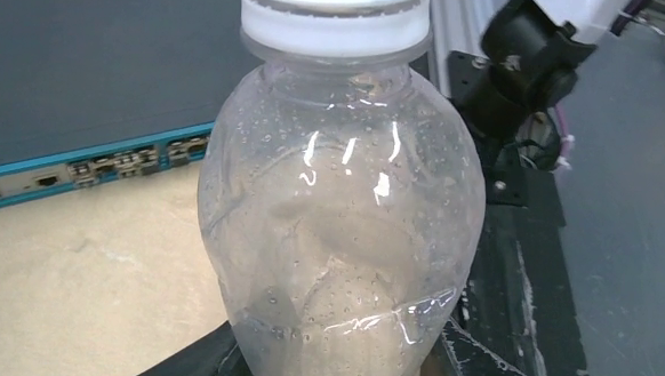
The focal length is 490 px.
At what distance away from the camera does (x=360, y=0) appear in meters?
0.070

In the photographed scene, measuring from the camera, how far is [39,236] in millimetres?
350

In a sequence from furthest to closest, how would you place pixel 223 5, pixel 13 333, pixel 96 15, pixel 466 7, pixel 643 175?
1. pixel 466 7
2. pixel 643 175
3. pixel 223 5
4. pixel 96 15
5. pixel 13 333

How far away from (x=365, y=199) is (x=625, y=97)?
2.230 ft

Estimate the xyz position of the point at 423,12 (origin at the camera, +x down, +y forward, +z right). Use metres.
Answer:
(-0.028, 0.078, 0.014)

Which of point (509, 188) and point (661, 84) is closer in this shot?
point (509, 188)

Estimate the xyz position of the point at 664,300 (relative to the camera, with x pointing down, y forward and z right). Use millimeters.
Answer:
(112, 459, 333)

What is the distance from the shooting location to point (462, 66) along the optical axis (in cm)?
55.4

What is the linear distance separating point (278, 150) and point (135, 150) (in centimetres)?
31.7

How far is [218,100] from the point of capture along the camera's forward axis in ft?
1.313

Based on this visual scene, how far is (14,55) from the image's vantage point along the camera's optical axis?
372mm

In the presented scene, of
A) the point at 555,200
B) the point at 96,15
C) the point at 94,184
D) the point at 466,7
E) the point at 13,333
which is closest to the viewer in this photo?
the point at 13,333

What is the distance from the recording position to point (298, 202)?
79 millimetres

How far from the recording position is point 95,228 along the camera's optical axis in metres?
0.363

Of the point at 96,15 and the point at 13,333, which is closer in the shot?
the point at 13,333

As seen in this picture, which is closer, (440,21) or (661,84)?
(440,21)

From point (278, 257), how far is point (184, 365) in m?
0.029

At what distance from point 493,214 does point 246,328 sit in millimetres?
404

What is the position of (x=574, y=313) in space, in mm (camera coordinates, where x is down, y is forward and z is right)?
(114, 422, 219)

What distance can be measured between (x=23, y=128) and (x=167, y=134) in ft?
0.289

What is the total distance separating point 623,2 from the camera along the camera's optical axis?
0.365m

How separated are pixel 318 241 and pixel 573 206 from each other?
487 millimetres

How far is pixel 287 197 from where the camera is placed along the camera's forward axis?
79 millimetres
